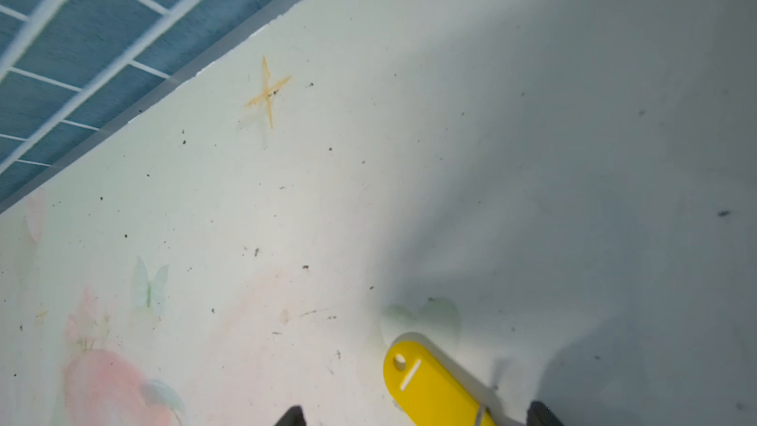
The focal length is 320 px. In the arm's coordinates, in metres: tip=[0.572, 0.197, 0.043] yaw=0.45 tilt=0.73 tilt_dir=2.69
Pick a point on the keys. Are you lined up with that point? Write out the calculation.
Keys: at (441, 413)
Spot straight below the gripper: (435, 397)
Error right in the image ≈ 0.001 m
Error up in the image ≈ -0.005 m
Image right, in the arm's axes = (cos(yaw), sin(yaw)) = (cos(0.45), sin(0.45)) = (0.900, 0.435)
Image up, in the arm's axes = (-sin(yaw), cos(yaw)) = (-0.435, 0.900)
Move = error right * image right + error up * image up = 0.001 * (0.900, 0.435) + (-0.005) * (-0.435, 0.900) = (0.003, -0.004) m
Target = tip + move = (0.572, 0.197) + (0.003, -0.004) = (0.575, 0.193) m
Distance to move = sqrt(0.003^2 + (-0.004)^2) = 0.005 m
Lined up (within 0.02 m)? 0.005 < 0.02, so yes
